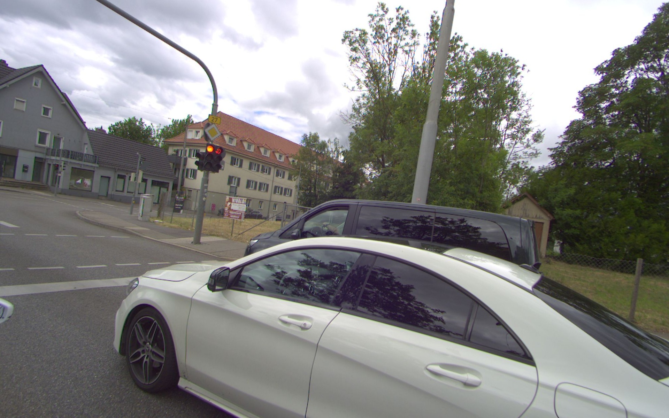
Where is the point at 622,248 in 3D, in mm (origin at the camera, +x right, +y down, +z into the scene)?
(15572, 1552, 18710)

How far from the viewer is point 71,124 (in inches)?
1480

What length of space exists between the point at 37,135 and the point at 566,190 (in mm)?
47051

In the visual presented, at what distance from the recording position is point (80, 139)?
38420 millimetres

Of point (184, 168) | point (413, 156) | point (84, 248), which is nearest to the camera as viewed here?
point (84, 248)

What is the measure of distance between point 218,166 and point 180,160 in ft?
141

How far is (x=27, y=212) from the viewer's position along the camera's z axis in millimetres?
14682

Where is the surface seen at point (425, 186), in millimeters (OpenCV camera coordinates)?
(2482, -846, 9490)

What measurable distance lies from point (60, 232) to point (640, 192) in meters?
28.0

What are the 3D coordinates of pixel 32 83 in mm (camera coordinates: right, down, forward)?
(-30294, -12929, 34334)

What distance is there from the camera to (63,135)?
37.0m

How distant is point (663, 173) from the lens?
64.2 feet

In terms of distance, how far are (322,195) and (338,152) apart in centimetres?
811

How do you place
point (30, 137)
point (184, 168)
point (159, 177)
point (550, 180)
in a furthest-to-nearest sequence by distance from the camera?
point (184, 168)
point (159, 177)
point (30, 137)
point (550, 180)

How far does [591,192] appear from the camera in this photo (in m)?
20.0

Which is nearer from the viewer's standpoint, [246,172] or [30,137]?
[30,137]

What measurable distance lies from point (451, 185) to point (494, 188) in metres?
2.36

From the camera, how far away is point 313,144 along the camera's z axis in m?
43.9

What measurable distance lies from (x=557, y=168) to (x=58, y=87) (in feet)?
152

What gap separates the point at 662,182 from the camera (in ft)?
66.7

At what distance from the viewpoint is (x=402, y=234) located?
246cm

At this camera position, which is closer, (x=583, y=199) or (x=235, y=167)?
(x=583, y=199)

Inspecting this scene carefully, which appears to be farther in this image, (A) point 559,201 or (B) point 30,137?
(B) point 30,137
